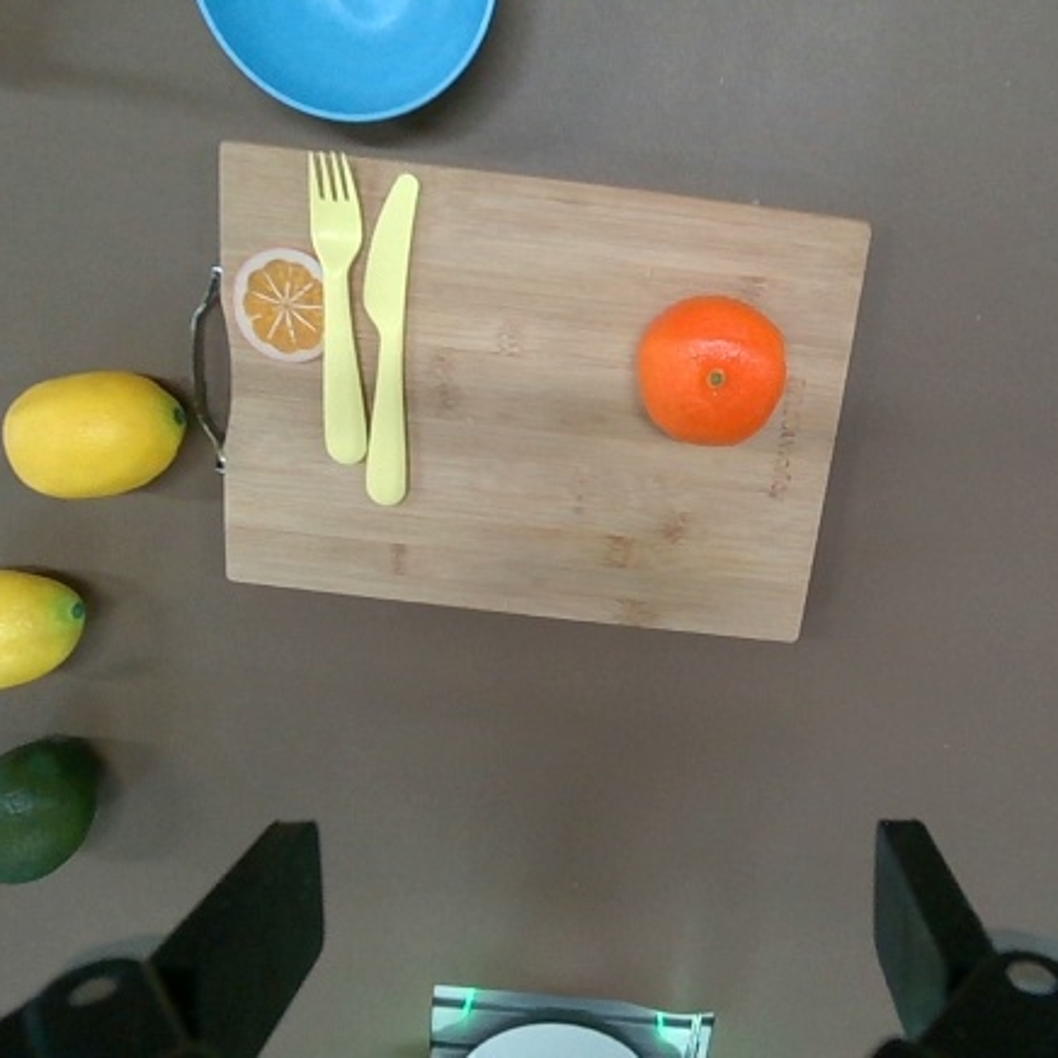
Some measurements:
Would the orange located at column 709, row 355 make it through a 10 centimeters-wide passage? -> yes
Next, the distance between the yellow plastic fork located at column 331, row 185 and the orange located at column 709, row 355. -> 20.9 centimeters
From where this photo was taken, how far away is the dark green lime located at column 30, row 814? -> Maybe 52.4 centimeters.
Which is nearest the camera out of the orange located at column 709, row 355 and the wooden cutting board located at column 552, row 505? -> The orange, it seems.
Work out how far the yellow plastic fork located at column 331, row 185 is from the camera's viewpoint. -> Roughly 46.7 centimeters.
